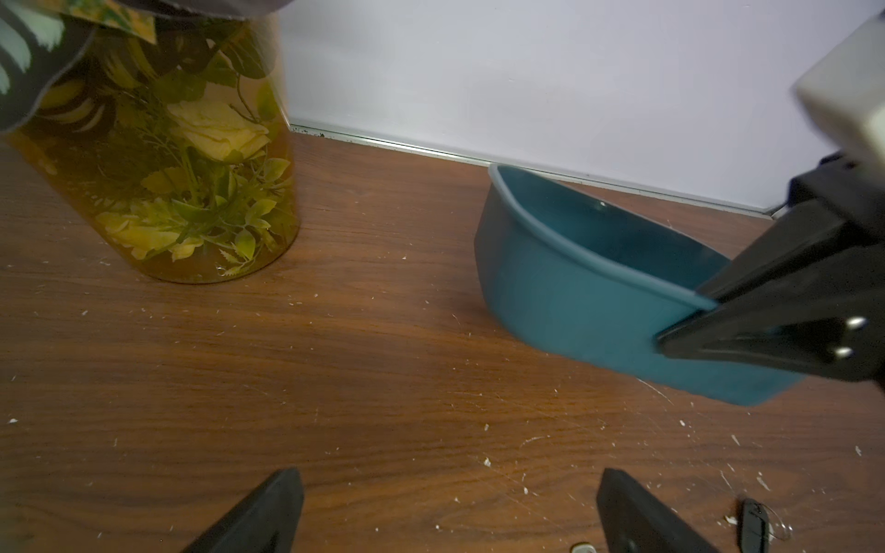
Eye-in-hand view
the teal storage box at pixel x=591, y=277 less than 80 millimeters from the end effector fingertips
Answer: No.
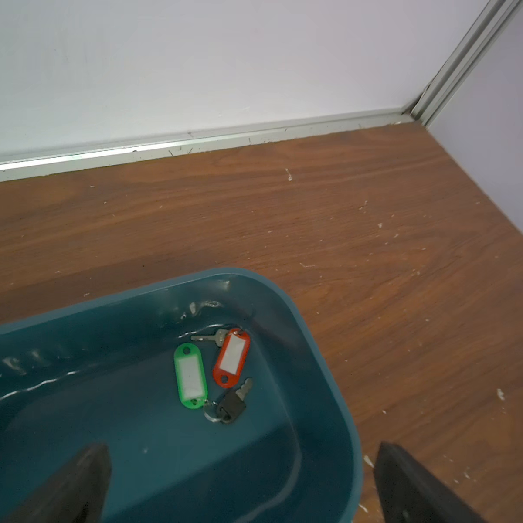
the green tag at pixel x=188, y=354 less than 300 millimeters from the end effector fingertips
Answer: Yes.
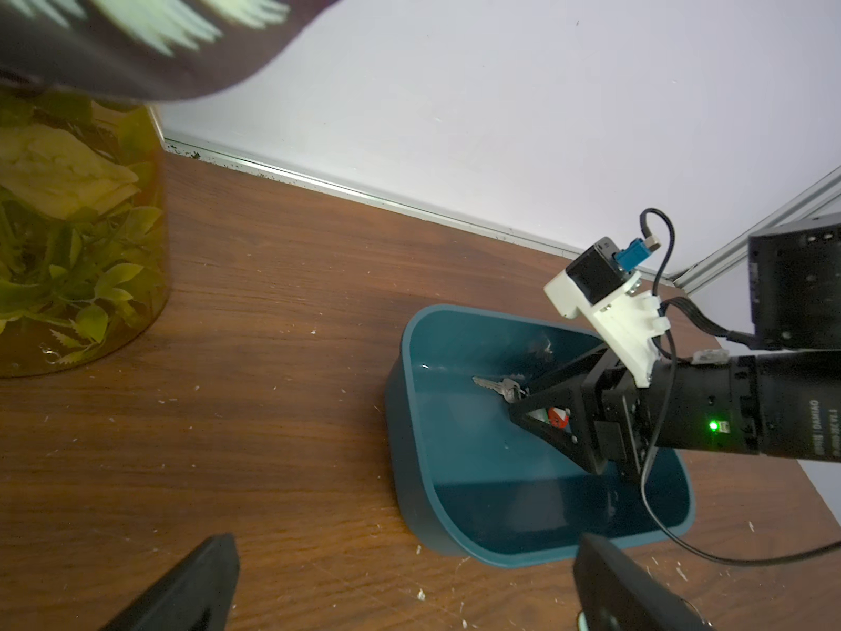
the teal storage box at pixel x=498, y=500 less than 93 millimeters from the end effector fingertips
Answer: No.
